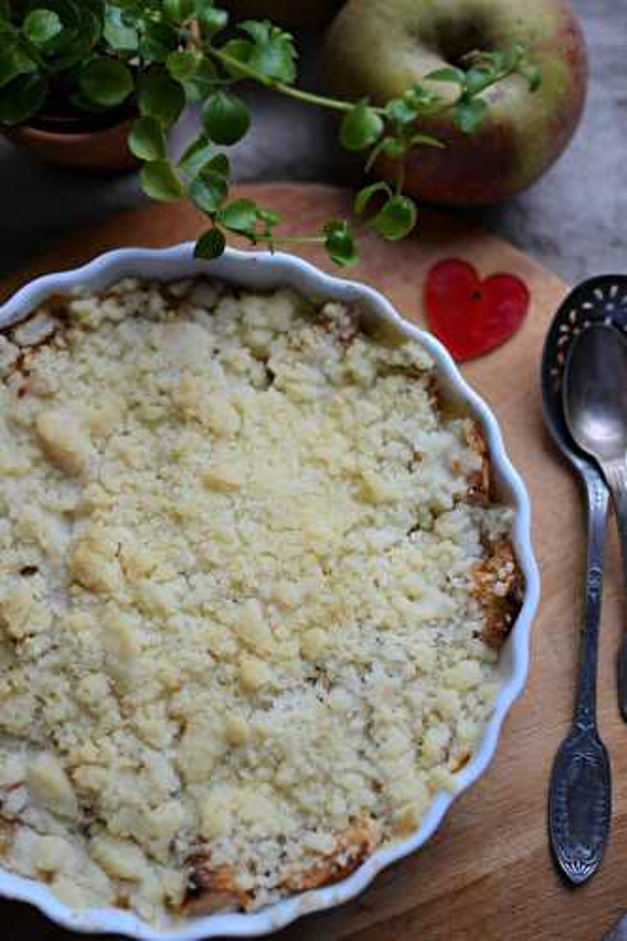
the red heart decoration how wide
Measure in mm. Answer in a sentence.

The estimated width of the red heart decoration is 32 mm.

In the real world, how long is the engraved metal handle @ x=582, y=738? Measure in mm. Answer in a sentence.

The true length of the engraved metal handle @ x=582, y=738, not its pixel size, is 123 mm.

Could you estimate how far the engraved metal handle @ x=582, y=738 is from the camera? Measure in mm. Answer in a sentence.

The depth of the engraved metal handle @ x=582, y=738 is 566 mm.

